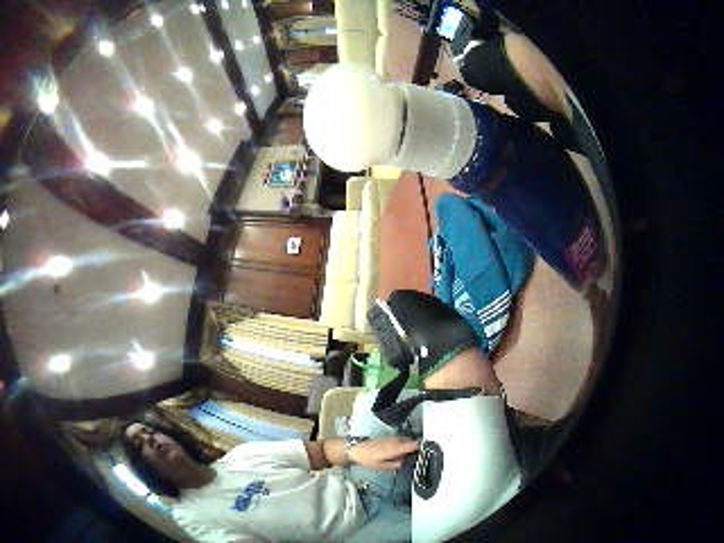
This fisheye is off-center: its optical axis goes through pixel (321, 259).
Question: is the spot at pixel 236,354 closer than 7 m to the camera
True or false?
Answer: true

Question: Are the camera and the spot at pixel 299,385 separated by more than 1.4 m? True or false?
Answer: true

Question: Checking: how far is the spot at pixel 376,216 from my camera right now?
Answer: 1.74 m

